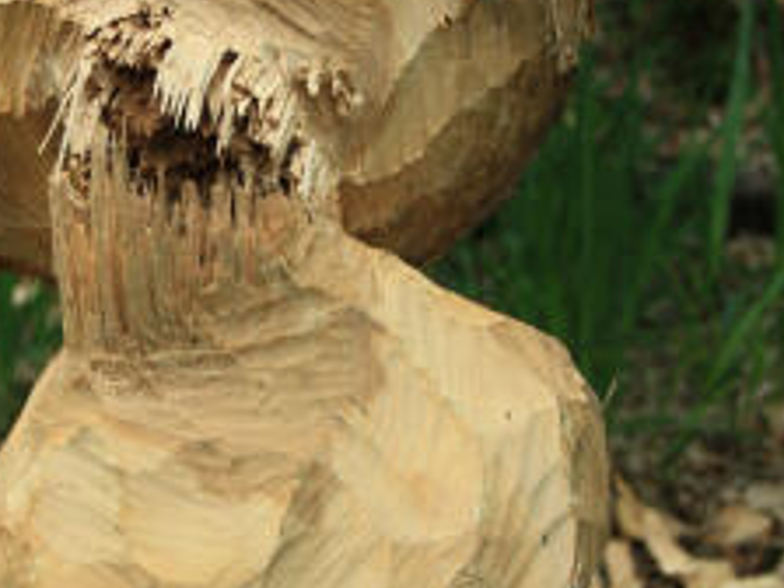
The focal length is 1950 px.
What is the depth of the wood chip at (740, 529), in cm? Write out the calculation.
Endpoints: (706, 528), (774, 528)
Real size ≈ 8.5 cm
Size in pixels = 774 − 706 = 68 px
Distance from the camera = focal length × real size ÷ size in pixels = 1950 × 8.5 ÷ 68 = 243.8 cm
